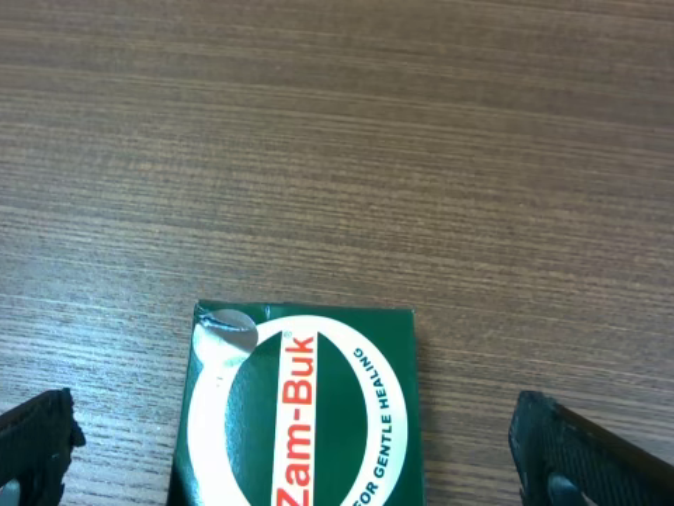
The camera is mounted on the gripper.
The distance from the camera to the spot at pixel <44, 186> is 6.7 inches.
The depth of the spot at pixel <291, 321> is 5.0 inches.
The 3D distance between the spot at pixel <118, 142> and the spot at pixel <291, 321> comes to 4.6 inches.
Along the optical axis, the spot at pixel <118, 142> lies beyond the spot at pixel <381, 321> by 2.0 inches.
